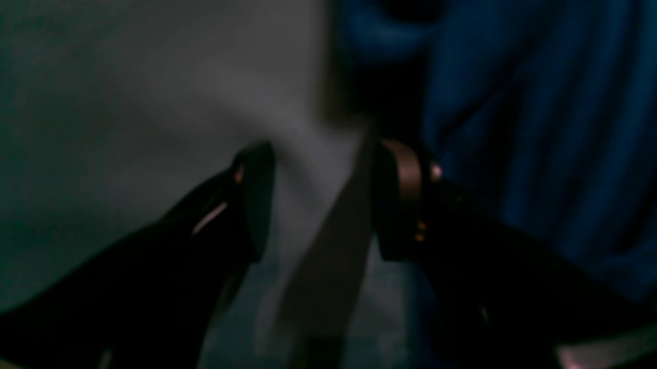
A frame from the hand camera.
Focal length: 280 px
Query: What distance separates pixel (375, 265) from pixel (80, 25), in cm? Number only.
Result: 15.4
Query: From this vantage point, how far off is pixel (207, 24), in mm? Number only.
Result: 110
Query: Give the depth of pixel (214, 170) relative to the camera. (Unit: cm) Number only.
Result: 11.6
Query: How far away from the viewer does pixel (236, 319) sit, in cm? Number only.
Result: 12.4
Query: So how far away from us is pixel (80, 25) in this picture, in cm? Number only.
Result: 10.2
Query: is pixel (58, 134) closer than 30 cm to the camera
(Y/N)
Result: Y
